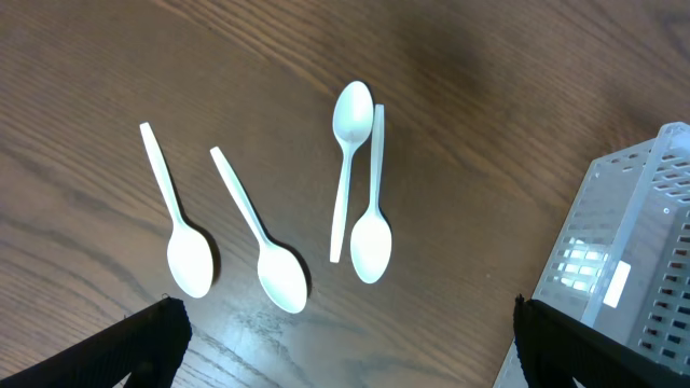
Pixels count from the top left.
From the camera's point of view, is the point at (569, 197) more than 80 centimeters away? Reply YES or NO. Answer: NO
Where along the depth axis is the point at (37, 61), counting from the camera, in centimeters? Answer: 32.4
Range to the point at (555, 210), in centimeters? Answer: 34.4
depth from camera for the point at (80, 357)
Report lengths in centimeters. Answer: 6.2
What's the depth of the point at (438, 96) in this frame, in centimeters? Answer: 34.7
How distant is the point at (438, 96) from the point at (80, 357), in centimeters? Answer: 34.1
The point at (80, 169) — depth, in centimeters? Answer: 31.8
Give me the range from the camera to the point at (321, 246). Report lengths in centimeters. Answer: 32.6
